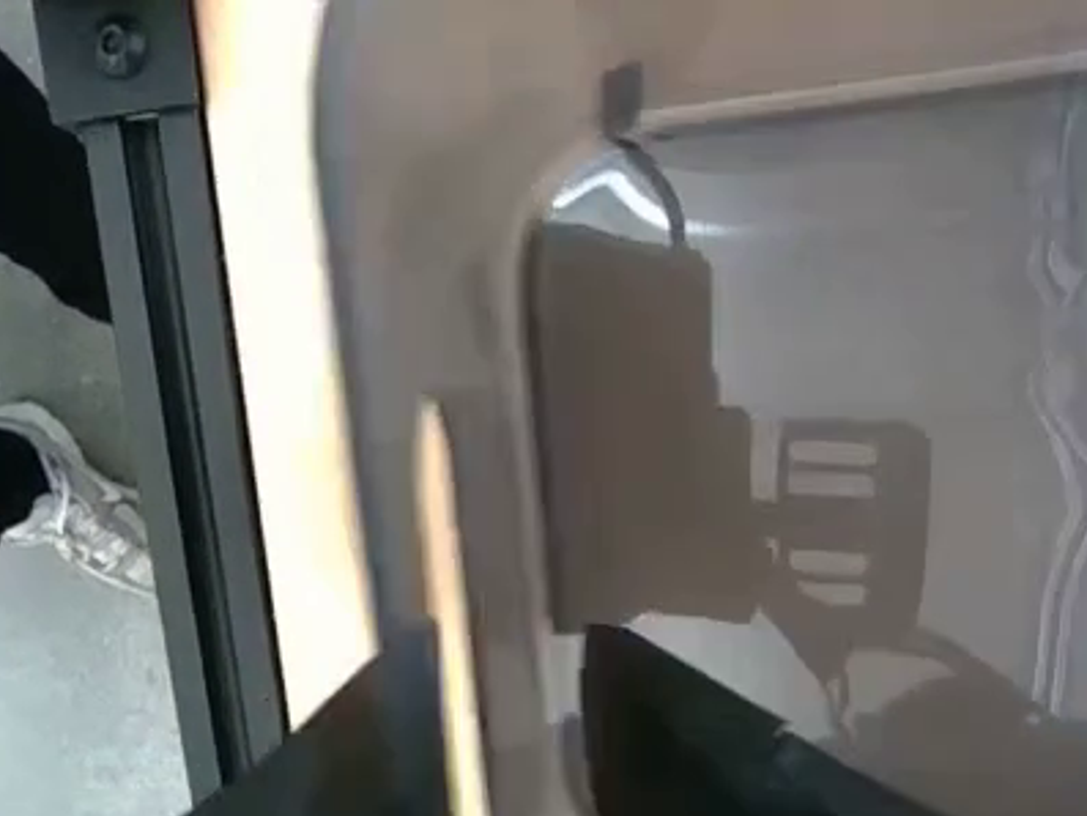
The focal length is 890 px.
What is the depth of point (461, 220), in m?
0.133
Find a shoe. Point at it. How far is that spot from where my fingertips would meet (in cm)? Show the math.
Where the fingertips would meet: pixel (525, 649), depth ≈ 10.9 cm
Shoe: pixel (88, 521), depth ≈ 94.3 cm
Forward = object depth − fingertip depth = 94.3 − 10.9 = 83.4 cm
Right of the fingertips ≈ -38.3 cm
Down from the fingertips ≈ 0.6 cm
Total distance = √(forward² + right² + down²) = √(83.4² + (-38.3)² + 0.6²) = 91.8 cm
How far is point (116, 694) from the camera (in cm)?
106.0
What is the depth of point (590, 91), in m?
0.126
